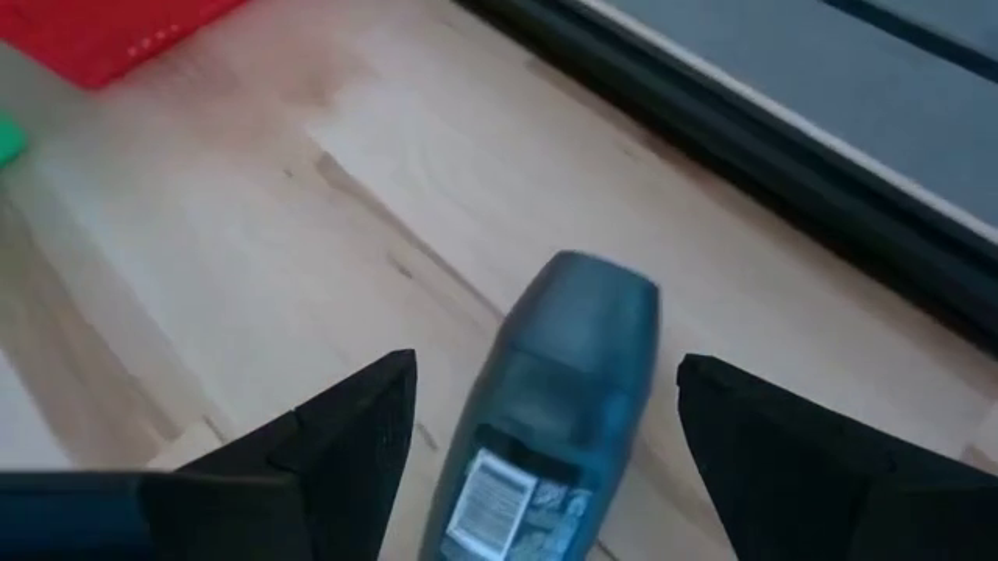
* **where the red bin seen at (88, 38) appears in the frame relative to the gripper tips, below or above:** above
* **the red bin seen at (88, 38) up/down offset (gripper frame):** up: 77 mm
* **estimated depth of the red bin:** 207 mm
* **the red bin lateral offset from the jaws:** left: 181 mm
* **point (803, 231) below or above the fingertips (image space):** above
